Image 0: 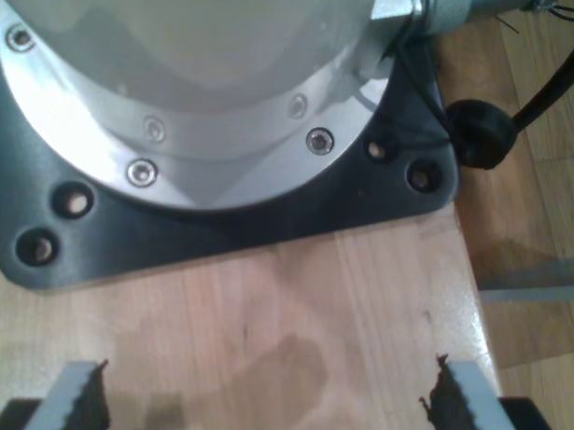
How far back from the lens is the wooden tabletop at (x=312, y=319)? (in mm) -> 184
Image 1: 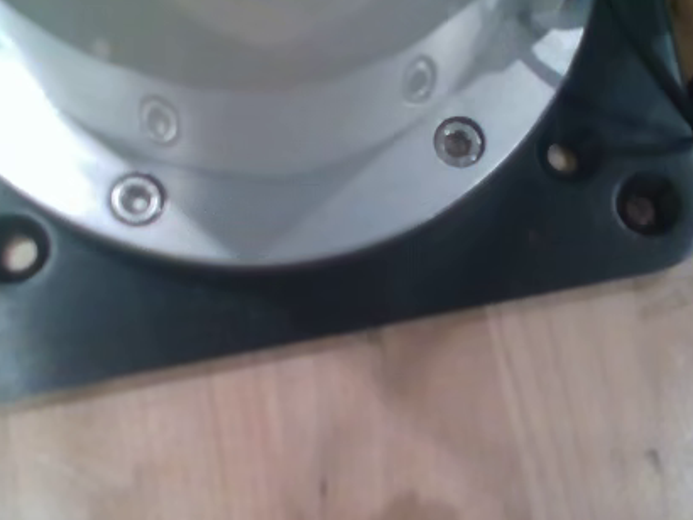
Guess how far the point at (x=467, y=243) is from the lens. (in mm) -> 169
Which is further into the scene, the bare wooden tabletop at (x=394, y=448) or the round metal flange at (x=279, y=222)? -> bare wooden tabletop
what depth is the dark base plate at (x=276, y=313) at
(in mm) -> 167
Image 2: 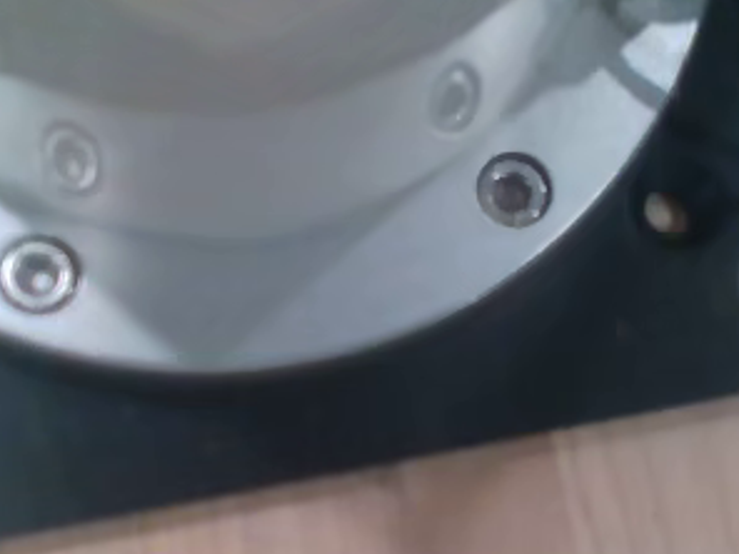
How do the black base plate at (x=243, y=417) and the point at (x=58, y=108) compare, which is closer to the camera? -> point at (x=58, y=108)
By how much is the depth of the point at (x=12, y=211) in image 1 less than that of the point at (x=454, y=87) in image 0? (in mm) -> 953
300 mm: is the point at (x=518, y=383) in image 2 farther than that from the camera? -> no
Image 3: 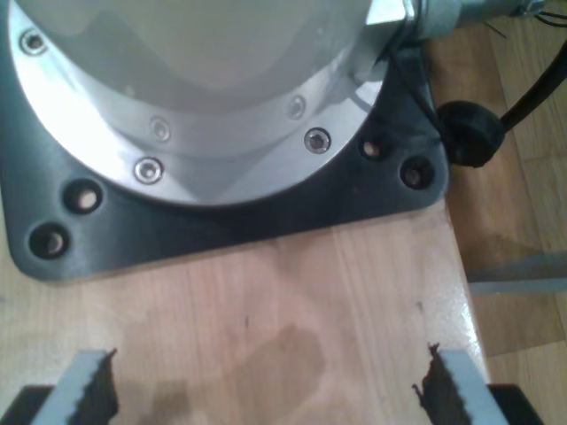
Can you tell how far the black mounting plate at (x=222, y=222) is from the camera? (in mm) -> 166
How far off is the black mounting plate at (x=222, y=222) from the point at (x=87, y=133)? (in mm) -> 48
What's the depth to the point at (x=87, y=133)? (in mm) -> 163
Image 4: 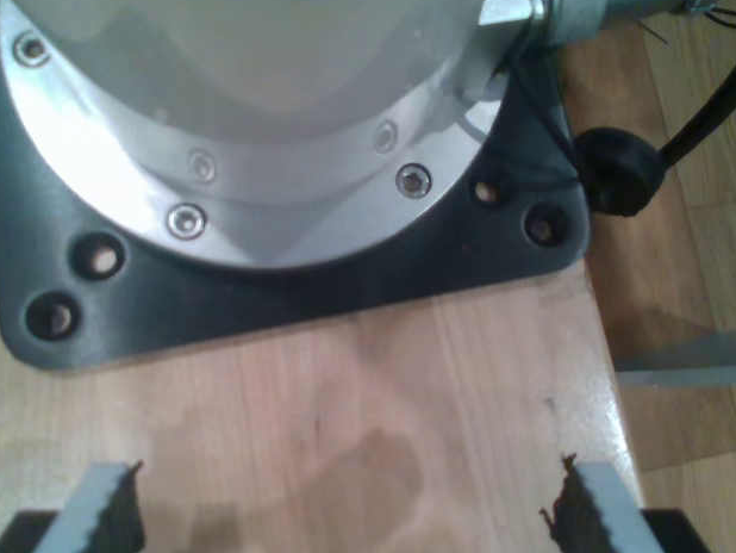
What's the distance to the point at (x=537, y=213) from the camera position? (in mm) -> 192
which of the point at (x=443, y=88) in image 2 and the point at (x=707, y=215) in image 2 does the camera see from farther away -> point at (x=707, y=215) in image 2
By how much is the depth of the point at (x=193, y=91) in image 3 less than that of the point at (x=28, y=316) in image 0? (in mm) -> 84
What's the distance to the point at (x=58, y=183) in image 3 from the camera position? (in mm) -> 175
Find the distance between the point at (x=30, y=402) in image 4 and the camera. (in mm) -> 174
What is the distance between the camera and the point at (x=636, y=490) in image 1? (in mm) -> 184
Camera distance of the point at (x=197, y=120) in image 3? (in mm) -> 103
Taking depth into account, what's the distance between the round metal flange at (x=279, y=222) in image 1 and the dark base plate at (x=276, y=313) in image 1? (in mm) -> 17
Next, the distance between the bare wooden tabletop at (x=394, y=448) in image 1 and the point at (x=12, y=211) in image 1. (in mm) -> 76
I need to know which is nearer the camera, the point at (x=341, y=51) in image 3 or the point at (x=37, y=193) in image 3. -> point at (x=341, y=51) in image 3
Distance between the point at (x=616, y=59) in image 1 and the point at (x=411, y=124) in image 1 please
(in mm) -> 73
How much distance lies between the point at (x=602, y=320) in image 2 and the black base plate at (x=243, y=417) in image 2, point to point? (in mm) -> 46
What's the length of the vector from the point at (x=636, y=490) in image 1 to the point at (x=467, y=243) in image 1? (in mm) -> 57
